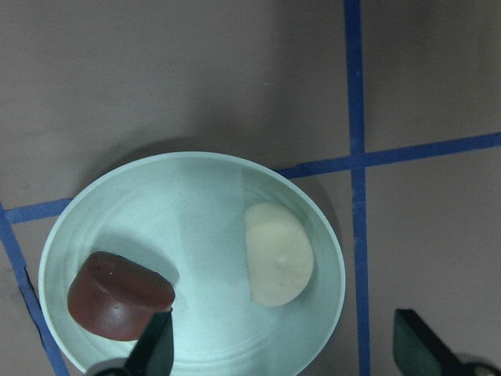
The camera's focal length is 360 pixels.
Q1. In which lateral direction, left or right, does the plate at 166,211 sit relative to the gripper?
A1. Left.

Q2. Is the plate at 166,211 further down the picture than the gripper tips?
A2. No.

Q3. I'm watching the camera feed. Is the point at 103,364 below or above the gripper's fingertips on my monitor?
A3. The point at 103,364 appears below the gripper's fingertips in the camera image.

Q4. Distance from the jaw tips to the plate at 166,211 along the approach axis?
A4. That'd be 8.7 cm.

